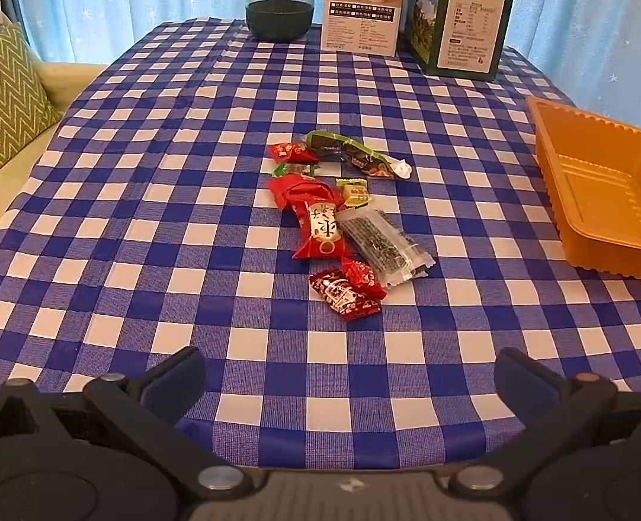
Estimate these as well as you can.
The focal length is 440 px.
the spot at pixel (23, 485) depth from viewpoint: 5.1 cm.
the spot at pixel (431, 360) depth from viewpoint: 30.2 cm.
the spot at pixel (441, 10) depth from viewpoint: 57.6 cm.
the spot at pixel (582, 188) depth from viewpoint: 46.5 cm.
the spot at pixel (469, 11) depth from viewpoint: 57.3 cm.
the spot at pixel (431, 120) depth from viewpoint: 54.5 cm.
